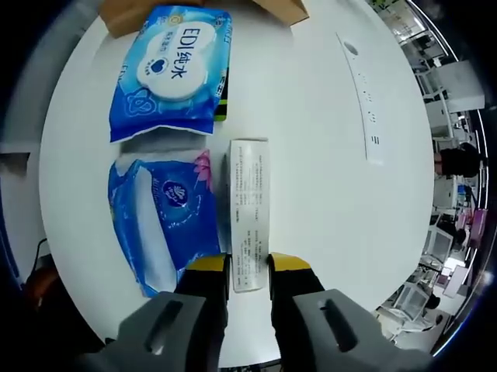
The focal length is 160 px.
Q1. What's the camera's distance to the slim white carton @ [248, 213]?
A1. 11.0cm.

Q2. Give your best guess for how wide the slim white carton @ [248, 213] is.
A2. 2.7cm.

